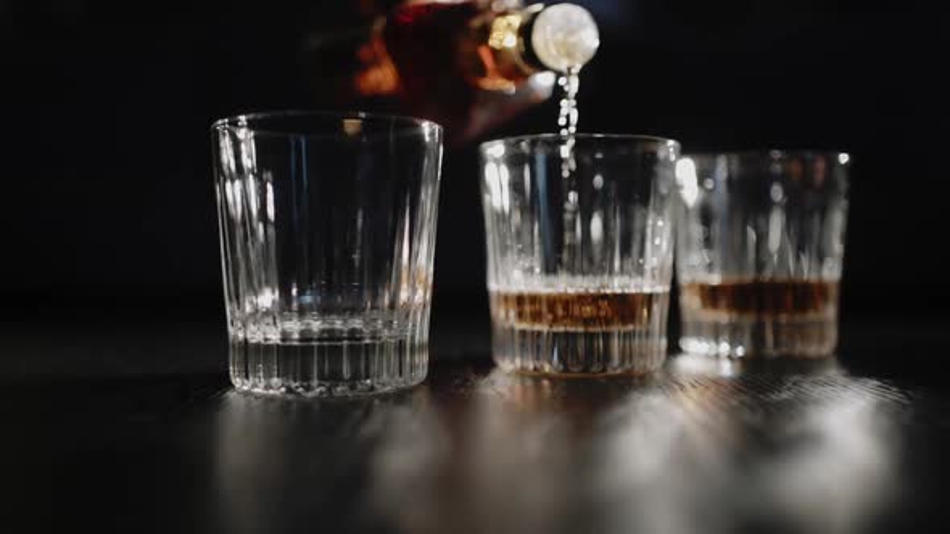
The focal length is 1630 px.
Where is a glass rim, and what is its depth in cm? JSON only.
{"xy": [318, 115], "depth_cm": 56.3}
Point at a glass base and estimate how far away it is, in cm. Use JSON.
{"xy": [327, 367], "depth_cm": 55.6}
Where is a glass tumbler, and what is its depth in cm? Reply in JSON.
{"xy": [327, 248], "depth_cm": 56.2}
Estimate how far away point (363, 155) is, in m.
0.562
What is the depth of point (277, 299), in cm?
56.5
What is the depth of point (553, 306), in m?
0.619
